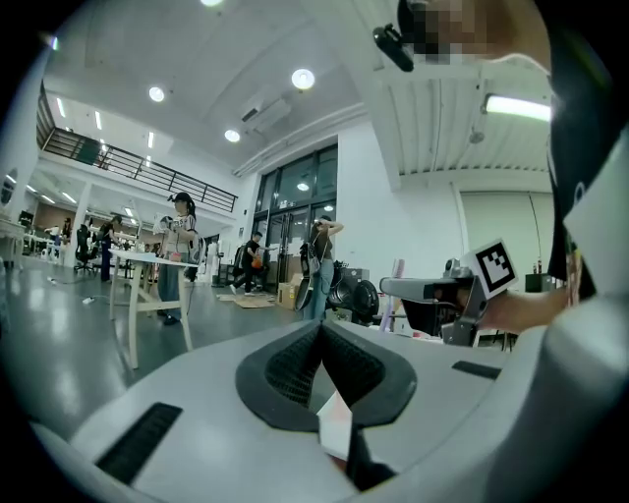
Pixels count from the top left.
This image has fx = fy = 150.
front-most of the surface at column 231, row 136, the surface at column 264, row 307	surface at column 264, row 307
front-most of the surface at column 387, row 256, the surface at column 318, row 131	surface at column 387, row 256
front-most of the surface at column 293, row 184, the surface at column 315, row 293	surface at column 315, row 293
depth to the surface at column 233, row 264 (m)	4.9
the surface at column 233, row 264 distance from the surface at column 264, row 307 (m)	3.1
